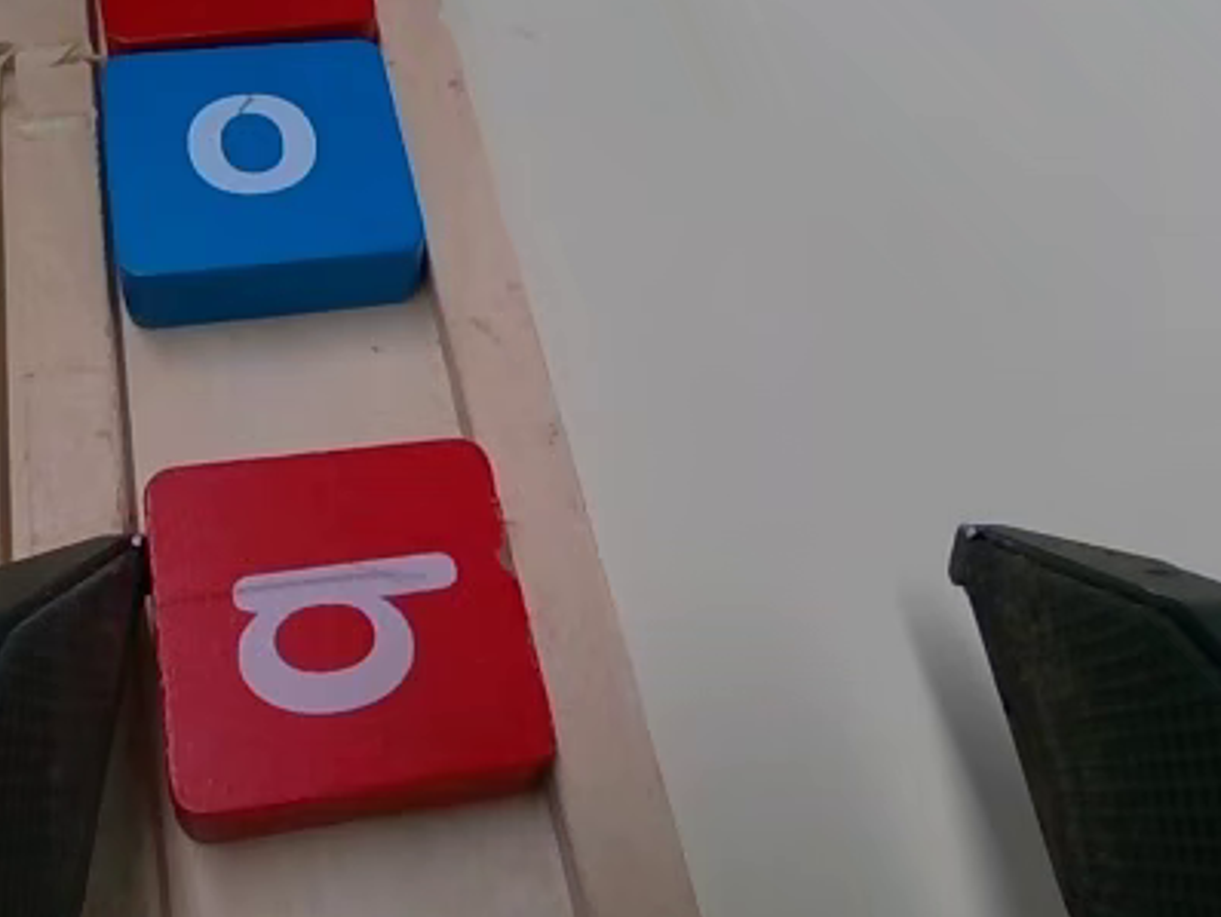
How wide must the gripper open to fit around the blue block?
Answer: 3 centimeters.
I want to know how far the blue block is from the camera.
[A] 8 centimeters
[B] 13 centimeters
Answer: [B]
